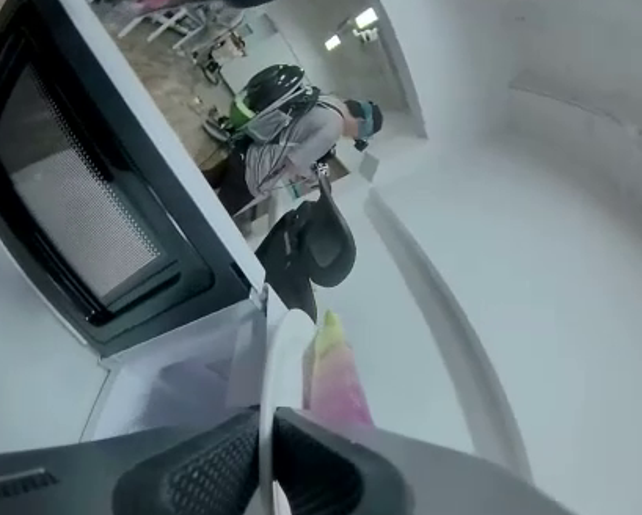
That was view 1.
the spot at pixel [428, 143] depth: 2.20 m
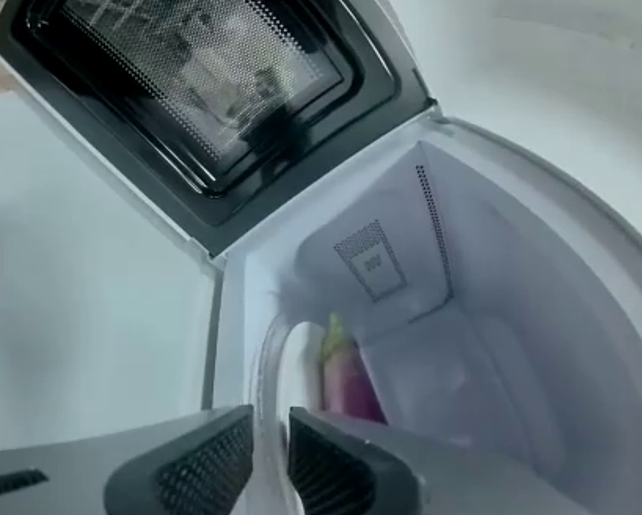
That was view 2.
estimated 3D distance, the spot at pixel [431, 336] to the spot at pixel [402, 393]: 0.09 m
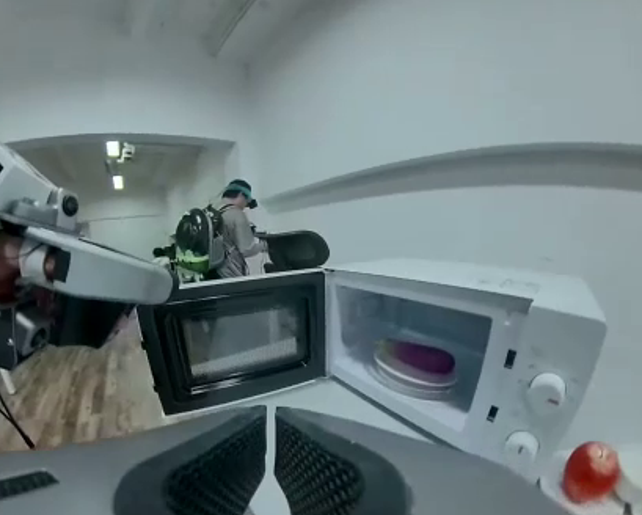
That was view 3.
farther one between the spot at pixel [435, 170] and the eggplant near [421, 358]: The spot at pixel [435, 170]
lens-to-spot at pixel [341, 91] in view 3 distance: 1.59 m
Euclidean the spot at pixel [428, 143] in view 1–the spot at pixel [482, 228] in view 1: 1.18 m
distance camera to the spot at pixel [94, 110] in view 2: 0.13 m
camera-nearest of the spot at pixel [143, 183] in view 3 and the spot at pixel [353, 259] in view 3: The spot at pixel [353, 259] in view 3
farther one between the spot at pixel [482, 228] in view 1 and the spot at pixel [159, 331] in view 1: The spot at pixel [482, 228] in view 1
